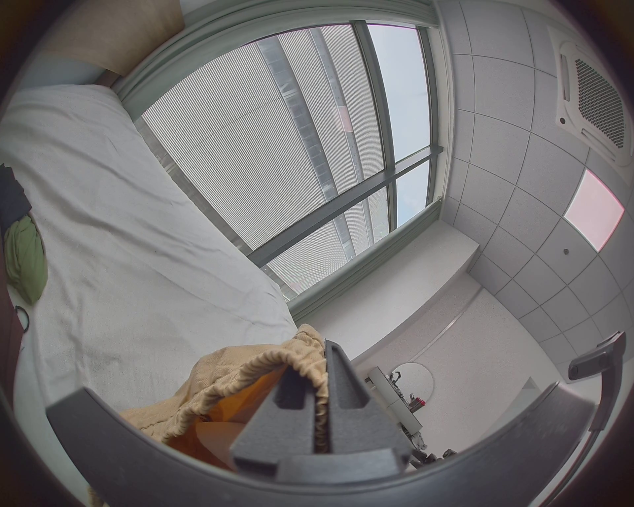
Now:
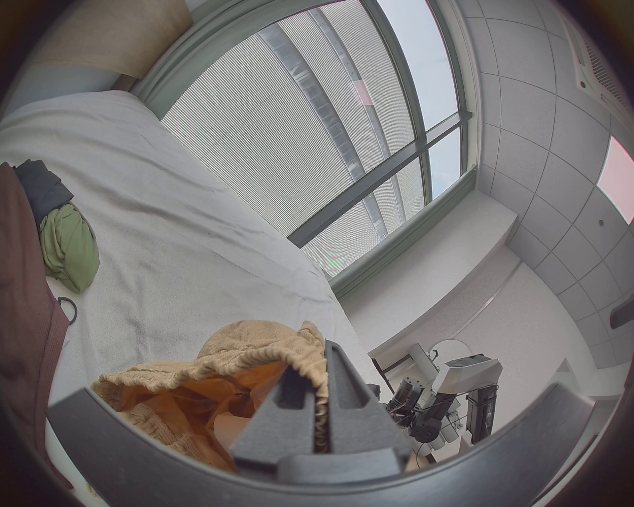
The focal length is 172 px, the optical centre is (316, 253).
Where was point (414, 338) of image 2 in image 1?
[374, 361]
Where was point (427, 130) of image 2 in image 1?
[397, 161]
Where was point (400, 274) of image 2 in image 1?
[361, 298]
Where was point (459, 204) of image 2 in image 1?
[422, 233]
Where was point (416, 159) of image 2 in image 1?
[384, 188]
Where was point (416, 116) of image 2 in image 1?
[387, 147]
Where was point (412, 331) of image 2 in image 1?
[373, 354]
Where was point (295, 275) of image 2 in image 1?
[248, 298]
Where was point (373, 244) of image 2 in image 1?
[335, 267]
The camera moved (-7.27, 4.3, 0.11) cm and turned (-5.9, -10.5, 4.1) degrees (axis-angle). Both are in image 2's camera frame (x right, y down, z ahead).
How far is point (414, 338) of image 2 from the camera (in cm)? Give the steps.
Match in image 1: (374, 361)
Lens distortion: too large to triangulate
Depth ≈ 219.9 cm
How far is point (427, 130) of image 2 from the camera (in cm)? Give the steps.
Match in image 1: (397, 161)
Lens distortion: too large to triangulate
Depth ≈ 137.2 cm
